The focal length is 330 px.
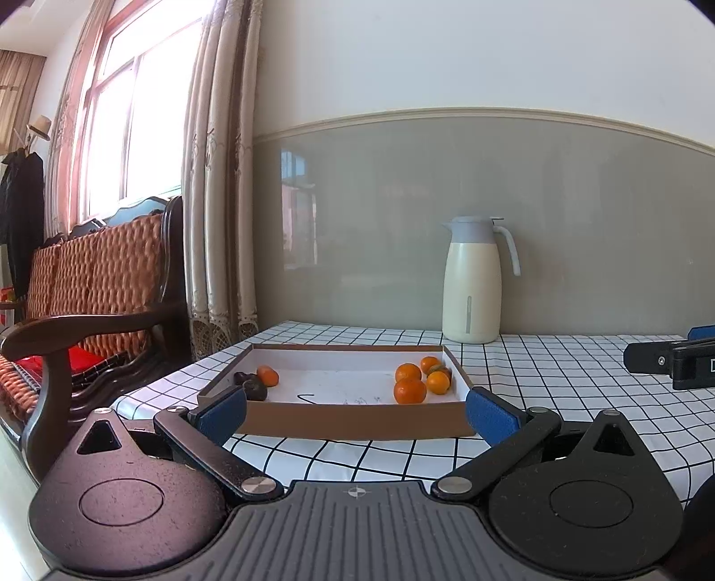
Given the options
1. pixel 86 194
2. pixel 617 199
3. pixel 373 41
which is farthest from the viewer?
pixel 86 194

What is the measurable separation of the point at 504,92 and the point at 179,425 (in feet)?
3.07

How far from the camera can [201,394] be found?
360mm

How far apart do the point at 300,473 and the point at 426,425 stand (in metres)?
0.14

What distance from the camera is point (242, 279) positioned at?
2.866ft

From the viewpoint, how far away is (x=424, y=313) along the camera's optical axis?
32.46 inches

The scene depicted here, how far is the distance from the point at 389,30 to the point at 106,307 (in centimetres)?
129.4

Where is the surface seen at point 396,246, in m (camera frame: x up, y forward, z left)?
(0.154, 0.819, -0.098)

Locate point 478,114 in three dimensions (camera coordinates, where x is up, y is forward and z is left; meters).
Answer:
(0.487, 0.697, -0.305)

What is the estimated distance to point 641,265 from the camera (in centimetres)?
62.4

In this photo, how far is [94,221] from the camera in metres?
1.13

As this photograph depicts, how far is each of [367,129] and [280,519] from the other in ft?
2.95

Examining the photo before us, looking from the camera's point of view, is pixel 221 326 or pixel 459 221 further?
pixel 221 326

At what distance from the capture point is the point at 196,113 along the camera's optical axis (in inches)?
30.41

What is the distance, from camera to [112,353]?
0.91 metres

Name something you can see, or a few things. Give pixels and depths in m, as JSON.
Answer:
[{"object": "cream jug", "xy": [471, 286], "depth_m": 0.668}, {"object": "wooden bench", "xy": [103, 277], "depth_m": 0.975}, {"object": "shallow cardboard box", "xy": [353, 420], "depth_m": 0.348}]

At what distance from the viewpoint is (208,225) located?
80.1cm

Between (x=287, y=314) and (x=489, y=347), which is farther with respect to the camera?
(x=287, y=314)
